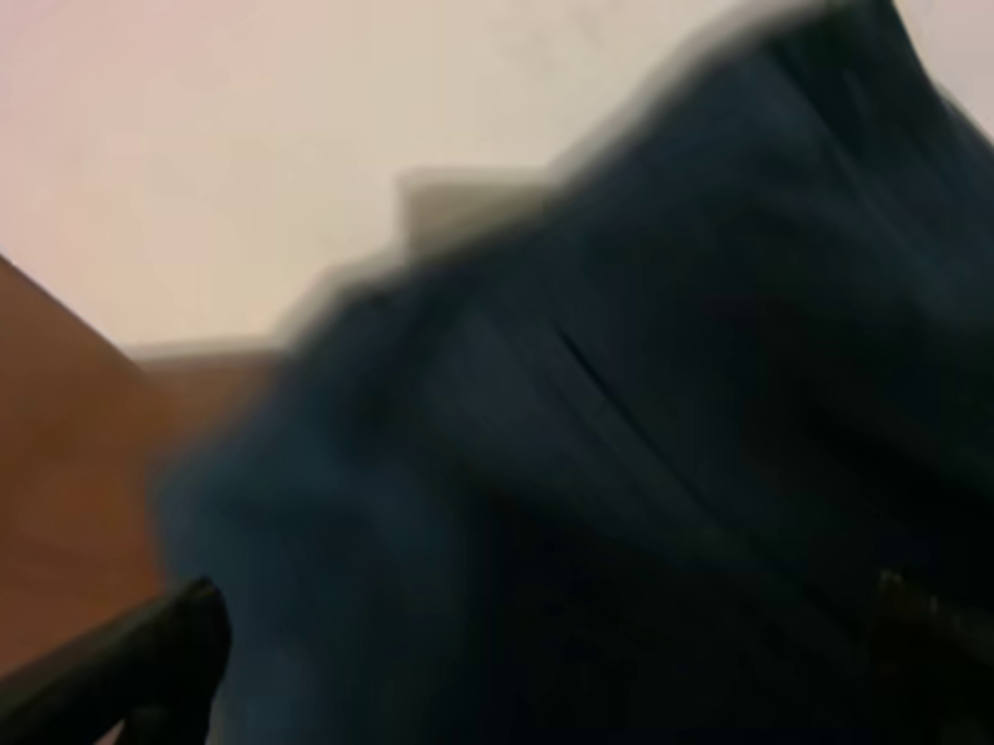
Gripper pointing at the navy cloth at (806, 371) with under 4.7 cm of offset from its axis? (Y/N)
Answer:
N.
Along the tool's pointing axis, how far past the tip is the navy cloth at (806, 371)? Roughly is fine.
Answer:
8 cm.
